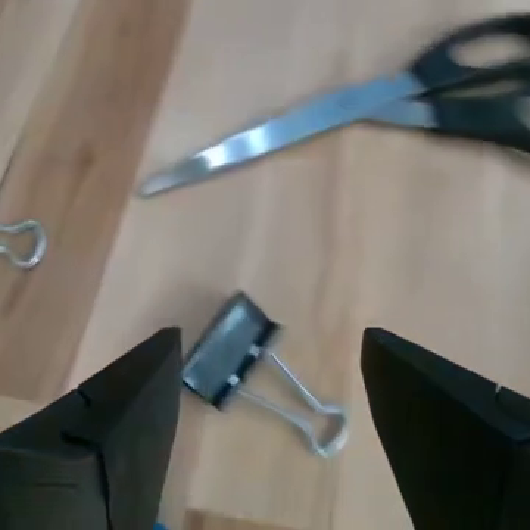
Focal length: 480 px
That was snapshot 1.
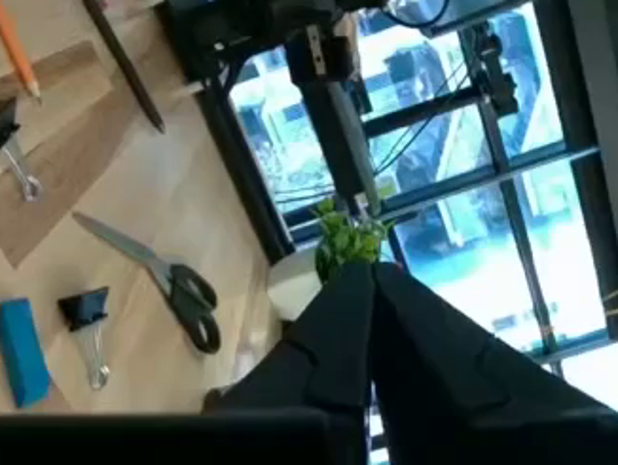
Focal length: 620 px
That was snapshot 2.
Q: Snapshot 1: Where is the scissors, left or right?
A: right
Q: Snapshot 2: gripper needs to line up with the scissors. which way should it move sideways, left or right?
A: left
